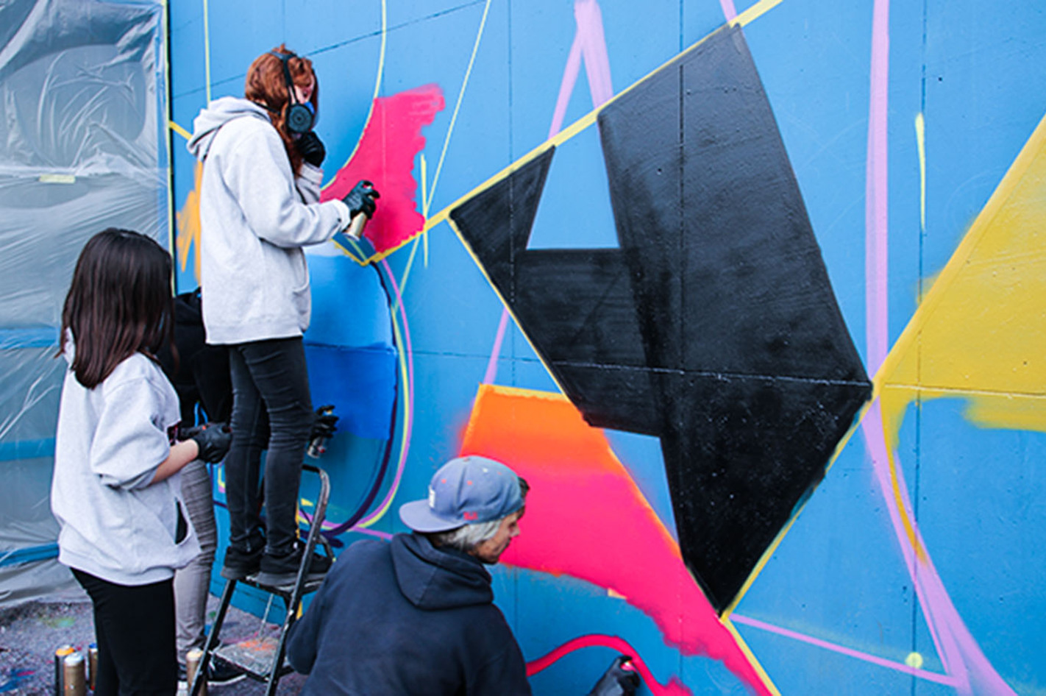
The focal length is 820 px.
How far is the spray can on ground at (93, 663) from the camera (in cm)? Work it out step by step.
Edges: (92, 642), (92, 690)
True span: about 19.8 cm
Apparent span = 690 - 642 = 48 px
Depth = focal length * true span / apparent span = 820 * 19.8 / 48 = 338.2 cm
